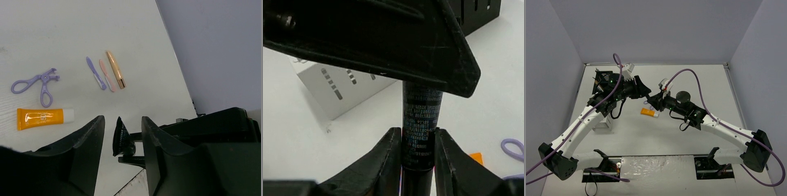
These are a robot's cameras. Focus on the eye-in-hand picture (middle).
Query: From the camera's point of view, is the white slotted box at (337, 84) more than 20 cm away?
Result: yep
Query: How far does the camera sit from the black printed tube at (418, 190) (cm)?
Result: 14.0 cm
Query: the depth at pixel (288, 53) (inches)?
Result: 3.9 in
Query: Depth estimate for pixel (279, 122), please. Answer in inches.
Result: 20.0 in
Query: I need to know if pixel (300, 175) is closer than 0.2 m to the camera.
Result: nope
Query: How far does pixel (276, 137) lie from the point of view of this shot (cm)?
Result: 49.2 cm
